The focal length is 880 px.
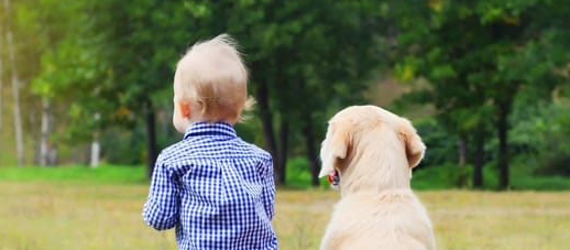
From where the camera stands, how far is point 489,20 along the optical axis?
94.8 ft

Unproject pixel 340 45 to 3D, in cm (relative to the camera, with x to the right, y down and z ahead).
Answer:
(195, -278, 3097)

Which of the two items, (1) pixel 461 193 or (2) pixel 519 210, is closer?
(2) pixel 519 210

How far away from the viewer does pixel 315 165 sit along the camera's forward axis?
3378 centimetres

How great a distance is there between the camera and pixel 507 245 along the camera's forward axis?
11.3 m

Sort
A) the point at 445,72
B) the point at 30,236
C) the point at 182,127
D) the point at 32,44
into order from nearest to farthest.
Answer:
the point at 182,127 < the point at 30,236 < the point at 445,72 < the point at 32,44

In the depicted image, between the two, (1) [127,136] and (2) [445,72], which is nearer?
(2) [445,72]

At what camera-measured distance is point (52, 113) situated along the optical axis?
5300cm

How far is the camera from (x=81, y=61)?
3226cm

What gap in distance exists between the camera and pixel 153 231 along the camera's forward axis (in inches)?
548

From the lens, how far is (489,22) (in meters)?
30.3

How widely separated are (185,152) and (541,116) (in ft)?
117

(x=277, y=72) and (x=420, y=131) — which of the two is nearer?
(x=277, y=72)

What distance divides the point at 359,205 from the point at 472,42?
27.7m

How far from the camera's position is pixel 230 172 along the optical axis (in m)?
4.24

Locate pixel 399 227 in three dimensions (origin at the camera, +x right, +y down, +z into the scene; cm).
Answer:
(53, 48, 407)

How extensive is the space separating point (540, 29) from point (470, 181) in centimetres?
662

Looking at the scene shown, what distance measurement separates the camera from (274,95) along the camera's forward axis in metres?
30.7

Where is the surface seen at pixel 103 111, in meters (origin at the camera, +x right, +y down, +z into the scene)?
(-7.08, -0.51, 34.43)

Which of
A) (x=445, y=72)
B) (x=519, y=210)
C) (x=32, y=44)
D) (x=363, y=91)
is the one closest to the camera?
(x=519, y=210)

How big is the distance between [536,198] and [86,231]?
11.5m

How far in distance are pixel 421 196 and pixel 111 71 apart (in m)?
13.7

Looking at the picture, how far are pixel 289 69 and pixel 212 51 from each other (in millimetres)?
24821
